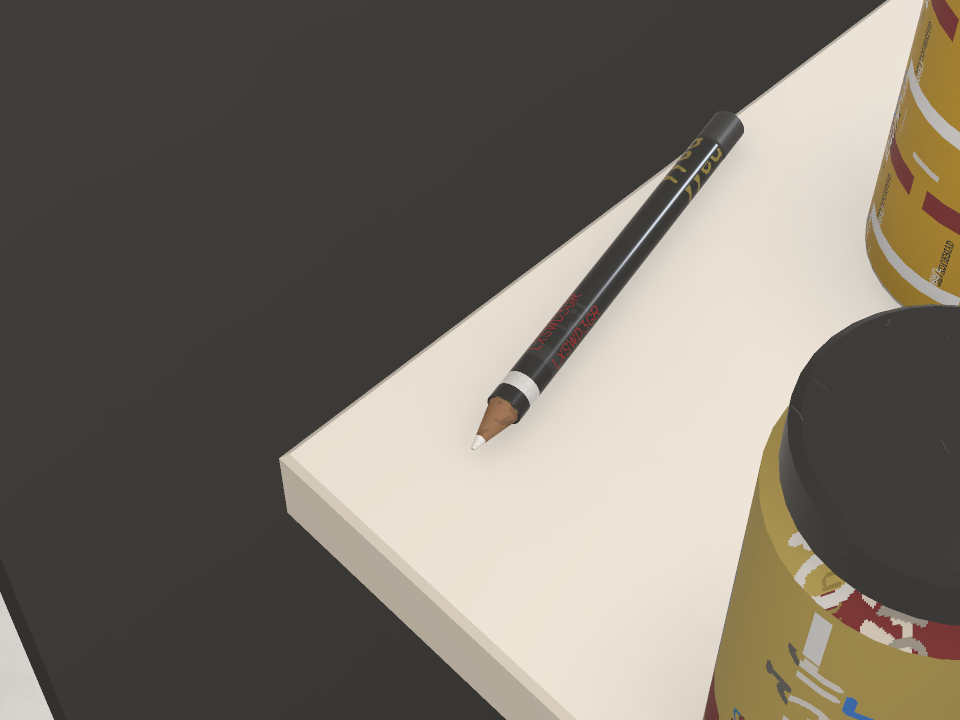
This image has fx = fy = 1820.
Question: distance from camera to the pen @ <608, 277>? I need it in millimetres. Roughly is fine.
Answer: about 480 mm

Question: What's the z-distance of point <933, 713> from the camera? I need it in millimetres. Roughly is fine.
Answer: about 313 mm

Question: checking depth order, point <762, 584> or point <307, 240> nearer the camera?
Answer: point <762, 584>

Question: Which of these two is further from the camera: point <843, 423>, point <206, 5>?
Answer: point <206, 5>

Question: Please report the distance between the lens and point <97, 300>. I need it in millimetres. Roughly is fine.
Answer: about 728 mm

